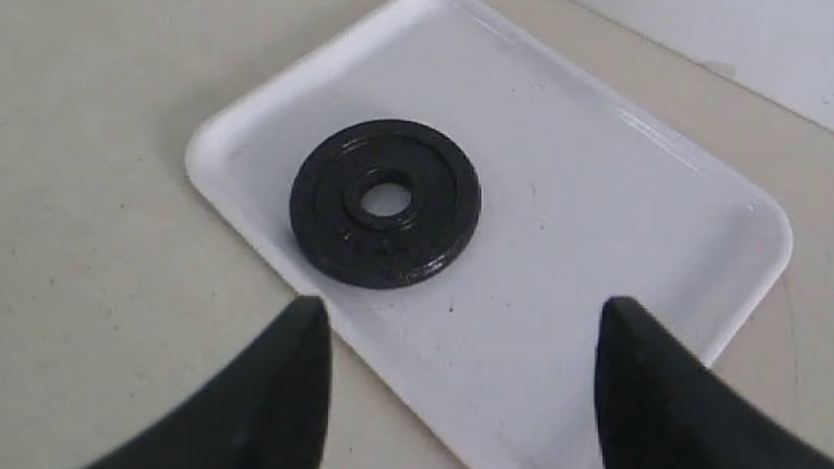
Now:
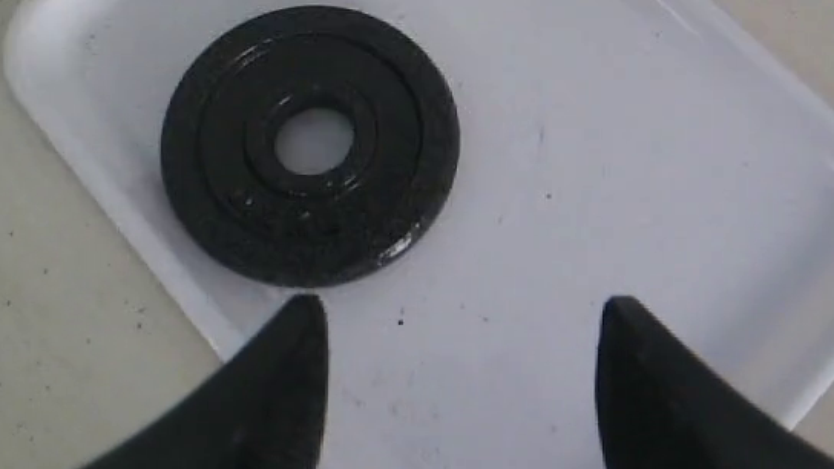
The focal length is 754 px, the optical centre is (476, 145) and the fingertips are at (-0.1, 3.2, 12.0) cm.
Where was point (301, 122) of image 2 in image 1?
[377, 190]
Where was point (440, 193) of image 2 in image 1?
[471, 227]
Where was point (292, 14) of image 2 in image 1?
[371, 124]
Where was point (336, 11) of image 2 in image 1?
[400, 122]
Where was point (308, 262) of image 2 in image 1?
[388, 272]
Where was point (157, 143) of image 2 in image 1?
[287, 204]
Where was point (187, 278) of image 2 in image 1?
[313, 288]
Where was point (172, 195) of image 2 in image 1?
[297, 234]
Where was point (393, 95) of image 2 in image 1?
[437, 168]
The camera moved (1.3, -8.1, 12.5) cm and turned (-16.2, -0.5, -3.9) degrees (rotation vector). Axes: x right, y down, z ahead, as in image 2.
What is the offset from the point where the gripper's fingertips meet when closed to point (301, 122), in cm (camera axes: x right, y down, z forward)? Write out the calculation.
Match in image 1: (377, 190)
Lens distortion: small
Without the rotation = (377, 190) rotated by (16.2, 0.5, 3.9) degrees = (386, -33)
Disparity in y = -33 − 122 = -155 px
Pixels from centre = -33 − 145 = -178 px
Depth = (focal length × move down − pixels from centre × move ahead) / disparity = (754 × (-8.1) − (-178) × 12.5) / (-155) = (-6107.4 − (-2225)) / (-155) = -3882.4 / (-155) = 25.0 cm
Right of the camera = (x − centre x) × depth / focal length = (301 − 476) × 25.0 / 754 = -5.8 cm
Down from the camera = (y − centre y) × depth / focal length = (122 − 145) × 25.0 / 754 = -0.8 cm
Offset = (right, down, depth) − fingertips = (-5.8, -0.8, 25.0) − (-0.1, 3.2, 12.0) = (-5.7, -4.0, 13.0) cm
Between the fingers? no
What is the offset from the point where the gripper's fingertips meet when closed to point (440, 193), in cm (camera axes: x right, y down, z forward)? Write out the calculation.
Match in image 1: (471, 227)
Lens distortion: small
Without the rotation = (471, 227) rotated by (16.2, 0.5, 3.9) degrees = (479, 12)
Disparity in y = 12 − 193 = -181 px
Pixels from centre = 12 − 145 = -133 px
Depth = (focal length × move down − pixels from centre × move ahead) / disparity = (754 × (-8.1) − (-133) × 12.5) / (-181) = (-6107.4 − (-1662.5)) / (-181) = -4444.9 / (-181) = 24.6 cm
Right of the camera = (x − centre x) × depth / focal length = (440 − 476) × 24.6 / 754 = -1.2 cm
Down from the camera = (y − centre y) × depth / focal length = (193 − 145) × 24.6 / 754 = 1.6 cm
Offset = (right, down, depth) − fingertips = (-1.2, 1.6, 24.6) − (-0.1, 3.2, 12.0) = (-1.1, -1.6, 12.6) cm
Between the fingers? no
